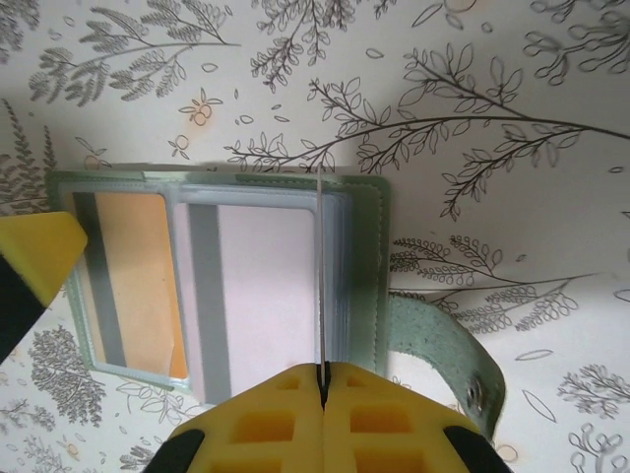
Check whether the spot at x=37, y=112 lies at a greater depth than the spot at x=322, y=236. Yes or no? Answer: Yes
Check whether the spot at x=386, y=164 lies at a greater depth than the spot at x=121, y=425. Yes or no? Answer: No
Check whether the spot at x=415, y=108 lies at a greater depth than the spot at x=54, y=420. Yes or no? Answer: No
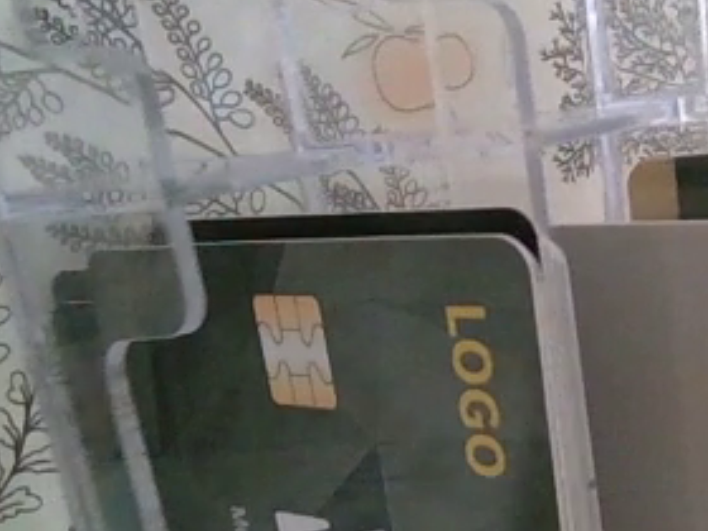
Check whether the spot at x=322, y=190 lies at a greater depth than the spot at x=244, y=375. Yes or no? Answer: Yes
Check whether the spot at x=241, y=357 lies at a greater depth than the spot at x=605, y=211. Yes or no? Answer: No
Check whether the spot at x=279, y=367 lies at a greater depth than the spot at x=211, y=84. Yes or no? Answer: No
